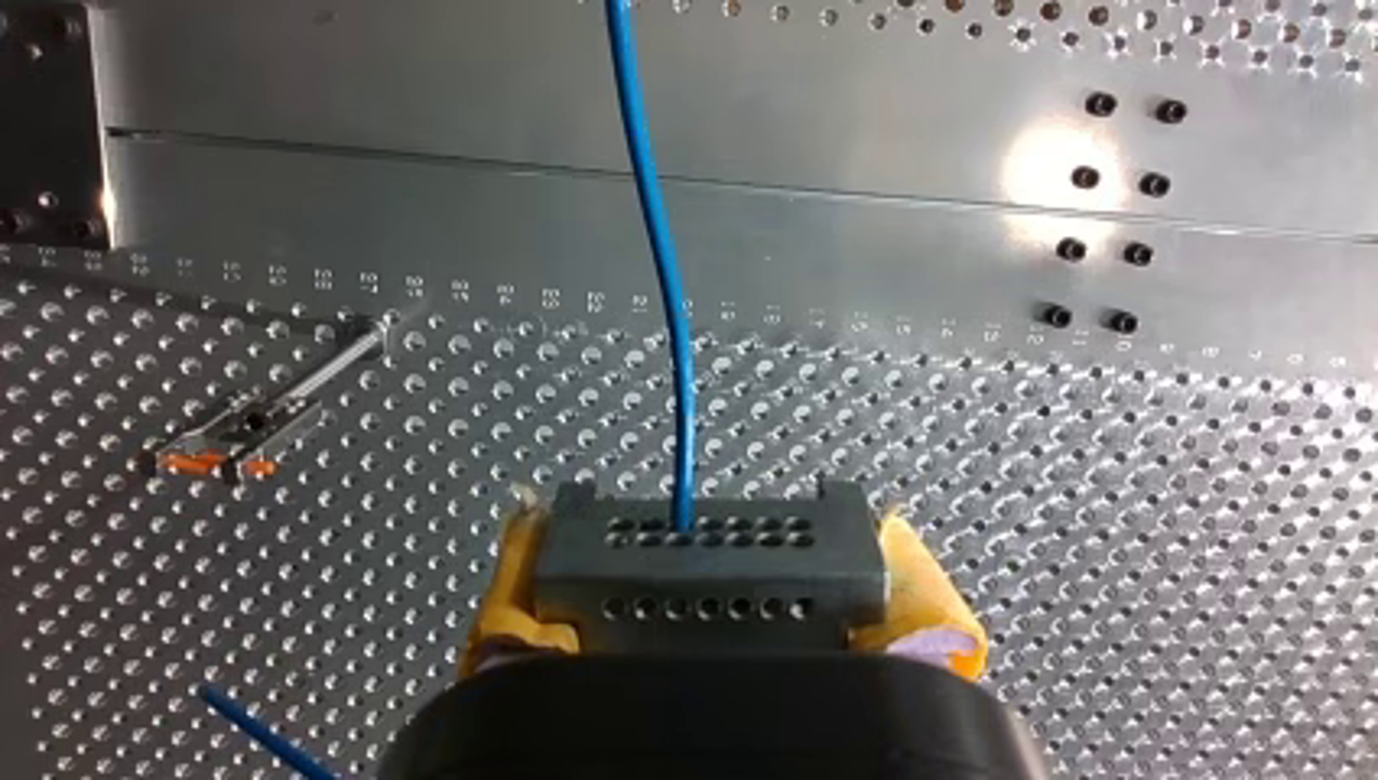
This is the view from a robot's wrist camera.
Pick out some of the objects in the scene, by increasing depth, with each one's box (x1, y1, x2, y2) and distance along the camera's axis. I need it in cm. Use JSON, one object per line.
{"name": "metal toggle clamp", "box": [133, 318, 387, 484], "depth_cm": 32.0}
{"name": "black screw", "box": [49, 13, 84, 42], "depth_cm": 39.7}
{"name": "black screw", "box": [1154, 101, 1186, 124], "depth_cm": 41.0}
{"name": "black screw", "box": [0, 208, 32, 237], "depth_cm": 41.6}
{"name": "black screw", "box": [58, 218, 104, 240], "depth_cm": 42.0}

